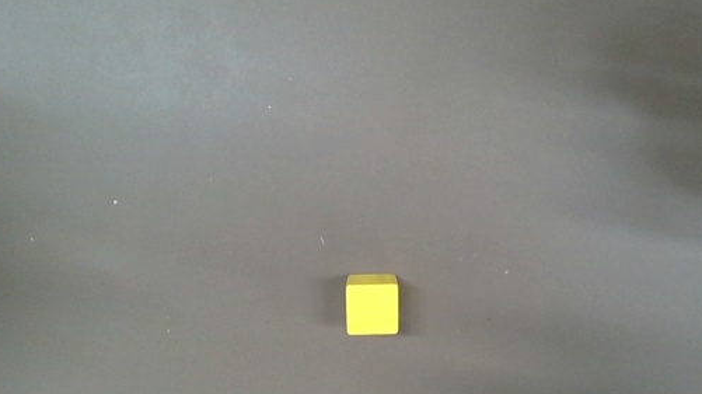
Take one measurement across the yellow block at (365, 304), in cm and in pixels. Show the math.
Actual size ≈ 5.0 cm
Edges: (346, 304), (398, 304)
Size in the image = 398 - 346 = 52 px
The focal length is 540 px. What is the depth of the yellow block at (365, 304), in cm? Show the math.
Depth = focal length × actual size / size in the image = 540 × 5.0 / 52 = 51.9 cm
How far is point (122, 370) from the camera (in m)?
0.59
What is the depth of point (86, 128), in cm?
55.4
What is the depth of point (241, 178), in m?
0.55
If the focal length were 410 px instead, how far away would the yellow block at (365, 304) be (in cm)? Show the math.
Depth = focal length × actual size / size in the image = 410 × 5.0 / 52 = 39.4 cm
